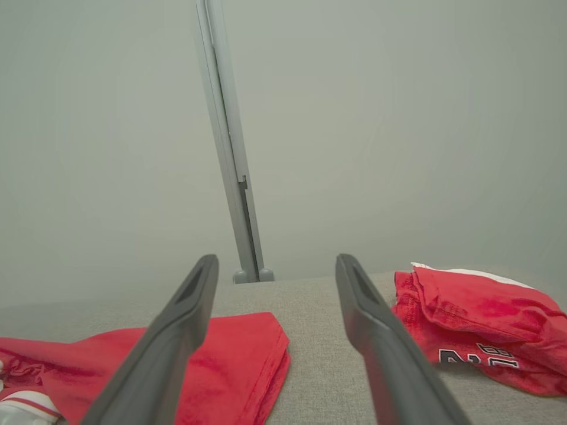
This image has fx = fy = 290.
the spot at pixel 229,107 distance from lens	70.0 cm
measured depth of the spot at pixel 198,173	73.8 cm
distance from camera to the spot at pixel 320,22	64.4 cm
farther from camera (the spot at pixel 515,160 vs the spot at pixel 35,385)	the spot at pixel 515,160
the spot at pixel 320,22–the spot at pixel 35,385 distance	75.8 cm
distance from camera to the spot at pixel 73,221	78.0 cm
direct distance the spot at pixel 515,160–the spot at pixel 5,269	142.3 cm
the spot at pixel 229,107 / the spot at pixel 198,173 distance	17.6 cm
